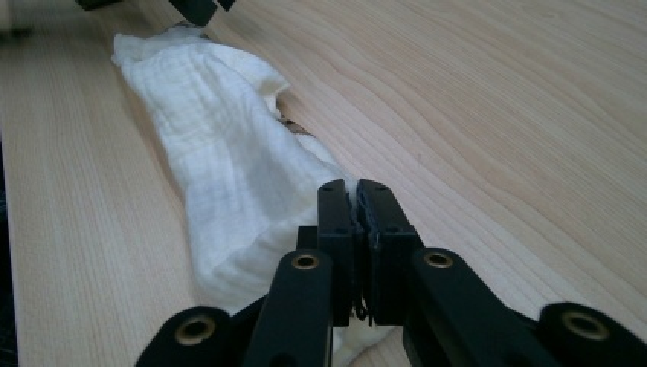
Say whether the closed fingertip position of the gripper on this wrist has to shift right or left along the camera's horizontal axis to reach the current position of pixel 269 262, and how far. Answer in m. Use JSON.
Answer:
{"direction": "left", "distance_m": 0.031}

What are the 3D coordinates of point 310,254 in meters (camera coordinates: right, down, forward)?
(-0.003, 0.015, 0.072)

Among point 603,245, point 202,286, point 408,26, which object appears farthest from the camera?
point 408,26

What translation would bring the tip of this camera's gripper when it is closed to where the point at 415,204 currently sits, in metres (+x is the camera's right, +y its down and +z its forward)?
(0.042, 0.005, 0.070)

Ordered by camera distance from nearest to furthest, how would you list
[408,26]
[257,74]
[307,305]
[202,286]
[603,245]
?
[307,305]
[202,286]
[603,245]
[257,74]
[408,26]

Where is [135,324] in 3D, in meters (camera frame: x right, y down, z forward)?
(-0.086, 0.064, 0.150)

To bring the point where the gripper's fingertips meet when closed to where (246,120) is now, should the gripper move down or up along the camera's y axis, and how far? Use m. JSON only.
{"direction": "up", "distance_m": 0.041}

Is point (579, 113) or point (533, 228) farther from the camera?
point (579, 113)

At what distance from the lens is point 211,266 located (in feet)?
0.475

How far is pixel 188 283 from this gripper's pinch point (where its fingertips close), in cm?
9.8

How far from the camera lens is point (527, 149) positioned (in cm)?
20.2

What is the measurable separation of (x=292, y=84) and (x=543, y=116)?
173 mm

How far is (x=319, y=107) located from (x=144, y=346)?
0.168m

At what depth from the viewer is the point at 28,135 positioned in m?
0.224

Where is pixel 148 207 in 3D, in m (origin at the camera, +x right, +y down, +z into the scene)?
(-0.098, 0.014, 0.187)

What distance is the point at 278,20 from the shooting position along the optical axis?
29.8 centimetres

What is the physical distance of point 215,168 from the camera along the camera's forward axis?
0.611ft

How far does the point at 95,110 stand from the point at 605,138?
1.117ft

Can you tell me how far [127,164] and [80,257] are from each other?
62 mm

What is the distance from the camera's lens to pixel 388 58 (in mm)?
259

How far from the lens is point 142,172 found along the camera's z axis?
0.662ft

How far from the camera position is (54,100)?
245mm

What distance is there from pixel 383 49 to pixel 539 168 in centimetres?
14.6

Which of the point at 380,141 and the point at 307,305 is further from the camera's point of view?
the point at 380,141

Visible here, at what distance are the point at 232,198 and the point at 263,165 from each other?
0.024m

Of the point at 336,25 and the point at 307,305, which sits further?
the point at 336,25

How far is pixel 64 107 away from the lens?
23.9 centimetres
